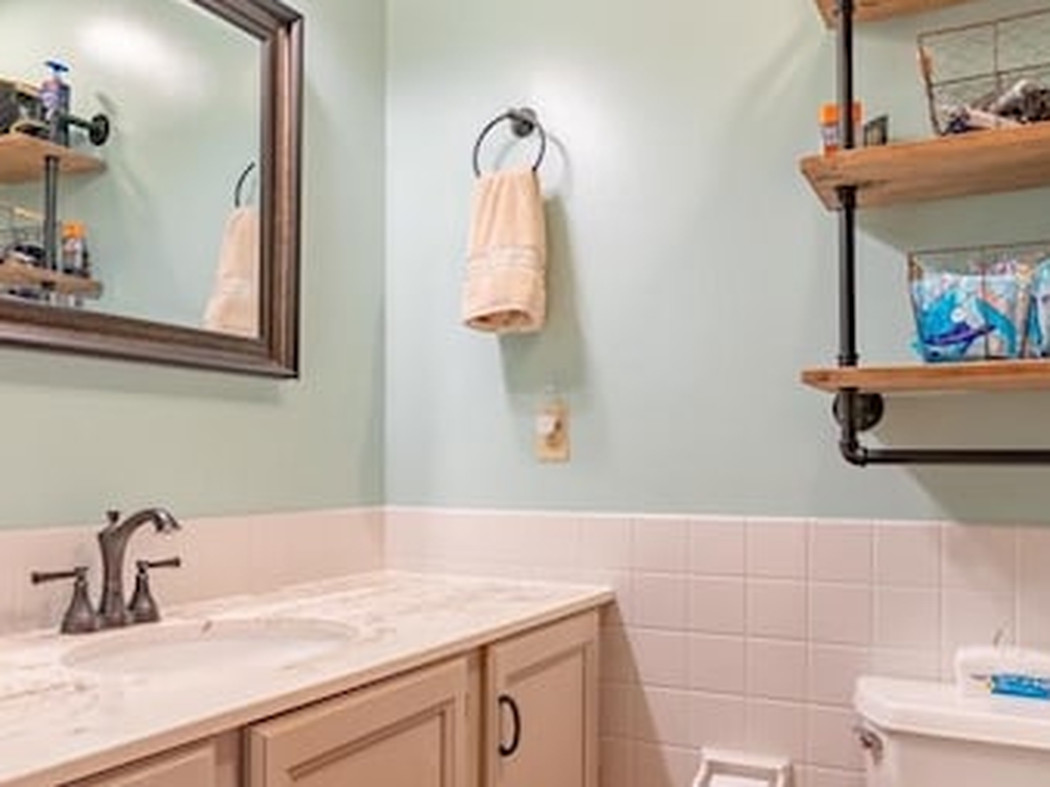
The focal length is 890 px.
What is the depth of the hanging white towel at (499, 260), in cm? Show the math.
Edges: (507, 168), (503, 333)
Real size ≈ 34.5 cm
Size in pixels = √((507 - 503)² + (333 - 168)²) = 165 px
Distance = focal length · real size / size in pixels = 890 · 34.5 / 165 = 186.1 cm
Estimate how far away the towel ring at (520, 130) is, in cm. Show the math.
Edges: (471, 145), (546, 145)
Real size ≈ 16.4 cm
Size in pixels = 546 - 471 = 75 px
Distance = focal length · real size / size in pixels = 890 · 16.4 / 75 = 194.6 cm
